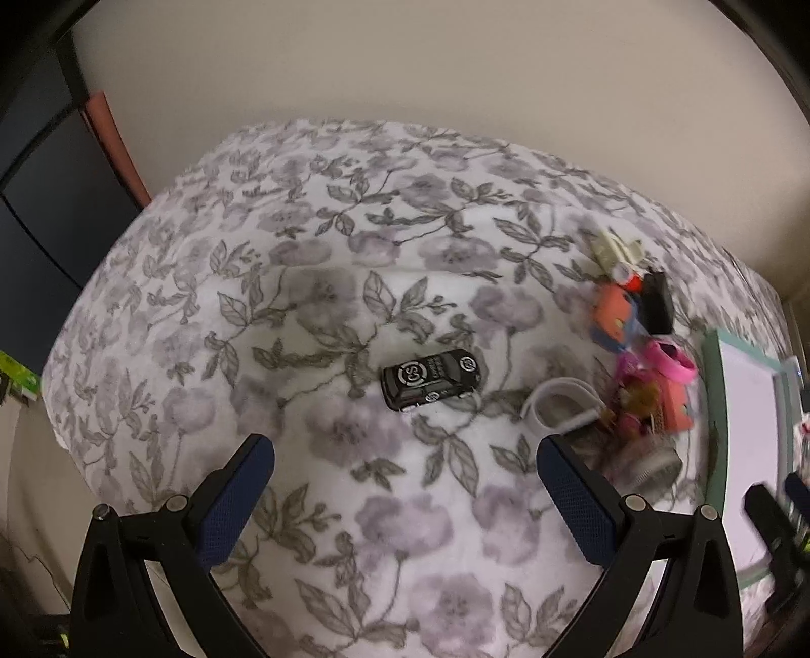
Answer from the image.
With respect to the image's vertical axis, is the black car displaced down or up from the floral cloth seen at <314, 244>?
[A] down
[B] up
[A] down
Is the black car small enough across to fit between gripper fingers set to 6 cm?
[A] No
[B] Yes
[B] Yes
does moving the floral cloth seen at <314, 244> to the black car mean bringing it closer to the camera or farther from the camera?
[A] closer
[B] farther
[A] closer
